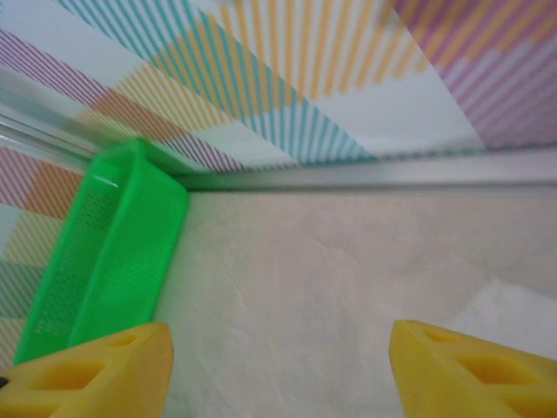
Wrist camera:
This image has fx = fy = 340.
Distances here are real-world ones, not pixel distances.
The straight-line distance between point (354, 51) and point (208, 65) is 4 in.
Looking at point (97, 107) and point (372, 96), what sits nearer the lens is point (372, 96).
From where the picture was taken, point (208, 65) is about 9 in away.
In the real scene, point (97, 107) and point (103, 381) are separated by 15 in, point to point.
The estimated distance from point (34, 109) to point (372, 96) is 18 in.
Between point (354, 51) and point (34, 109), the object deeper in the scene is point (34, 109).
